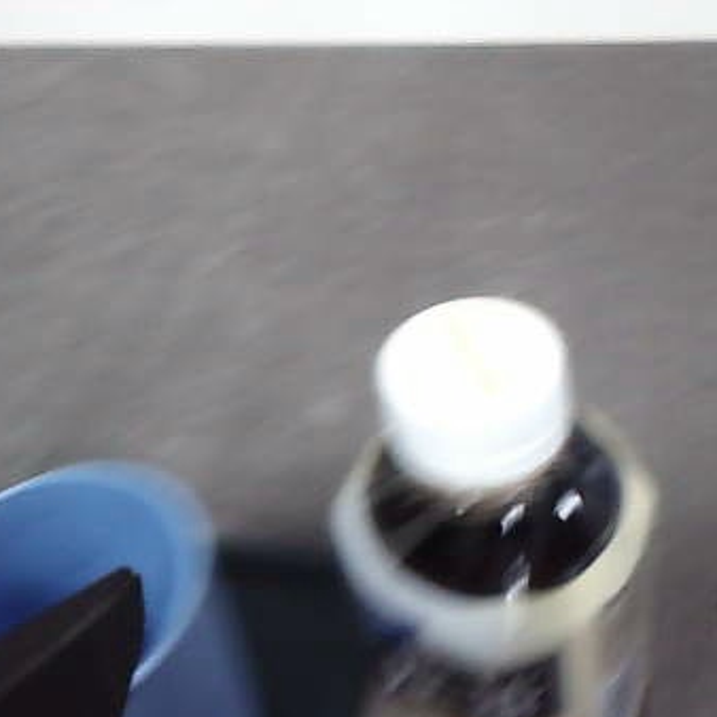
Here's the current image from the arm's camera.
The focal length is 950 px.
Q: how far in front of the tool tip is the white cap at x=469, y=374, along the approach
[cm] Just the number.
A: 3.8
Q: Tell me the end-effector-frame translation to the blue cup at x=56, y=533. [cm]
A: left by 11.1, down by 7.5, forward by 14.0
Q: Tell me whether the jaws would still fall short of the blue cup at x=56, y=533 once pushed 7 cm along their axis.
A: yep
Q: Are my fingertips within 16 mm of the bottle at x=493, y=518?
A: nope
